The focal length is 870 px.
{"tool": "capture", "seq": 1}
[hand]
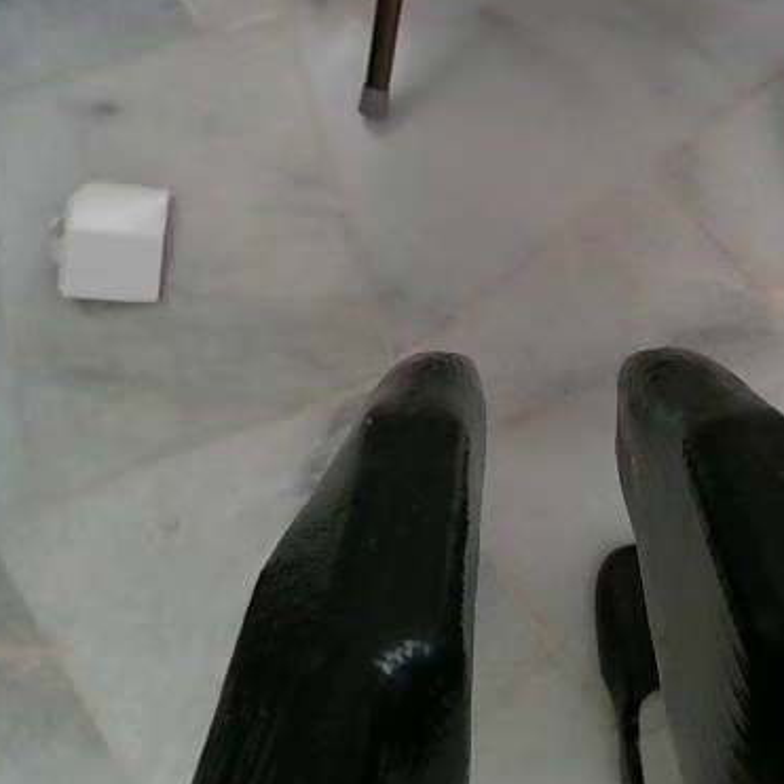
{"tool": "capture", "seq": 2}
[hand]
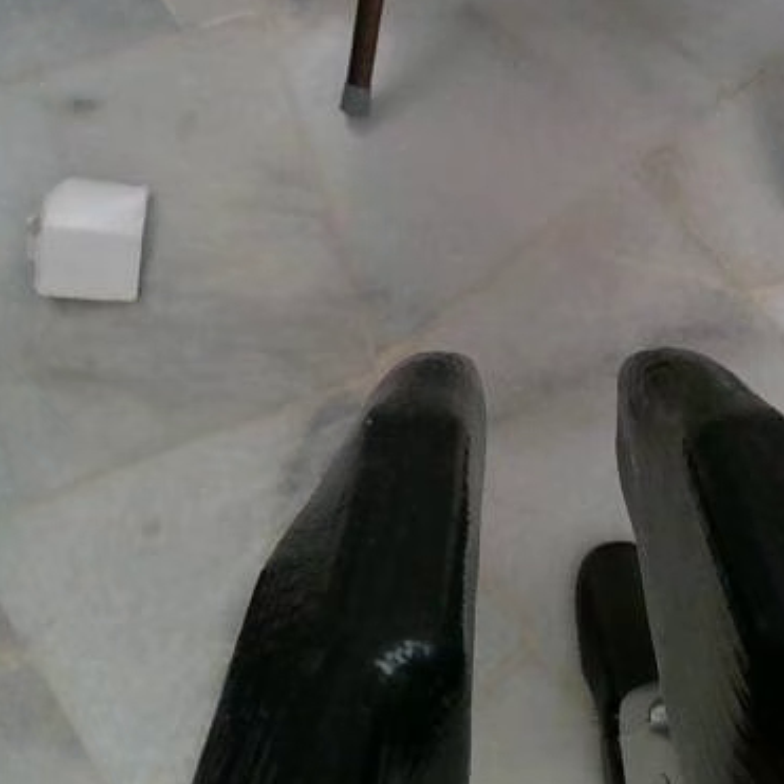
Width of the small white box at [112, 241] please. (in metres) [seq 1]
Roughly 0.096m
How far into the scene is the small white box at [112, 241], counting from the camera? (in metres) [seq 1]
Roughly 0.746m
